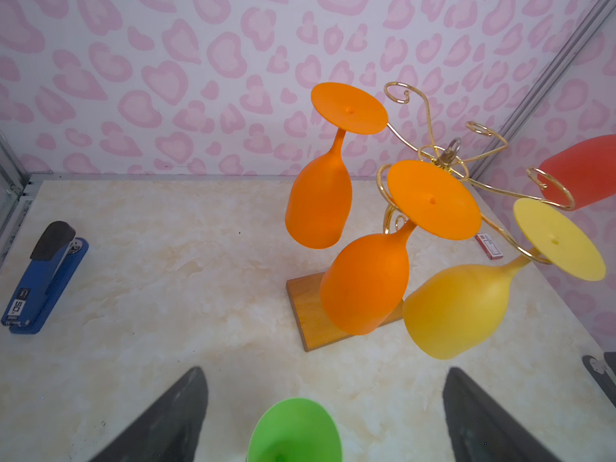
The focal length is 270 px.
In camera coordinates, the point at (x=329, y=433) has a depth of 0.267 metres.
The point at (x=485, y=118) lies at roughly 0.743 metres from the camera.
Seen from the camera, the point at (x=504, y=59) lies at a depth of 0.623 metres.
Of the point at (x=149, y=401) and the point at (x=608, y=85), the more distant from the viewpoint is the point at (x=608, y=85).
The estimated depth of the point at (x=337, y=70) from the camera is 0.569 metres.
Along the camera's viewing axis, the point at (x=477, y=253) is 0.676 metres out.
